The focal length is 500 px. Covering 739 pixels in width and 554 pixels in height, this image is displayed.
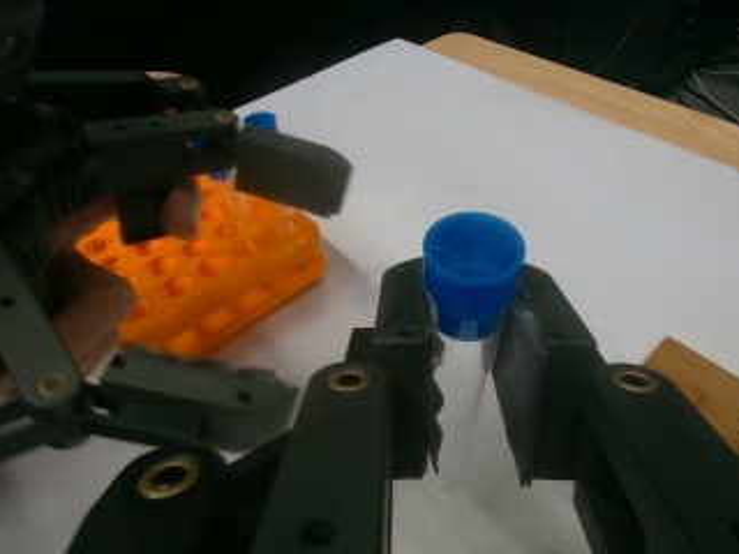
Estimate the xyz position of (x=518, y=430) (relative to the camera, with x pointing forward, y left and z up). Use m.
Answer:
(0.080, -0.025, -0.025)

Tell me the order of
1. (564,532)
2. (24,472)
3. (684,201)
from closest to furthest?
(564,532)
(24,472)
(684,201)

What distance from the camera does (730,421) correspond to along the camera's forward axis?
146mm

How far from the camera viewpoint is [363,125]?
468 millimetres

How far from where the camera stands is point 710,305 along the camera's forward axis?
0.901 ft

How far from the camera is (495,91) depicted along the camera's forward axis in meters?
0.48

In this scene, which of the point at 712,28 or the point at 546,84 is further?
the point at 712,28

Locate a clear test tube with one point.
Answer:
(467, 405)

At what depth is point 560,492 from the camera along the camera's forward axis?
22.0 centimetres

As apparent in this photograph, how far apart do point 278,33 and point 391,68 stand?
66.9 cm

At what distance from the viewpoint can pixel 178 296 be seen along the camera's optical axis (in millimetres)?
274

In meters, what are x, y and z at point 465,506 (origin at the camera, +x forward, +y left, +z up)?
(0.224, -0.044, -0.104)

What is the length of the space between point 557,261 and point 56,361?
28.1 centimetres

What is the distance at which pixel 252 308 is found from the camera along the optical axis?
0.986 ft

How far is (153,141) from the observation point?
0.16m

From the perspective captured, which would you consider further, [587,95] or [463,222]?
[587,95]

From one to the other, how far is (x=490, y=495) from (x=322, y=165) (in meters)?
0.16

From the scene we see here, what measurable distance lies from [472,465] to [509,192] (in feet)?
0.69
